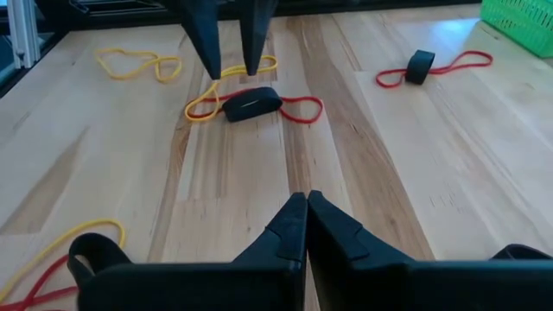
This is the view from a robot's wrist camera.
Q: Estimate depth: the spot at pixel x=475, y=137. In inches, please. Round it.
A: 10
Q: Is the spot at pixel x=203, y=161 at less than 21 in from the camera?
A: Yes
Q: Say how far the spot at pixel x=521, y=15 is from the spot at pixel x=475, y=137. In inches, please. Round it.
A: 9
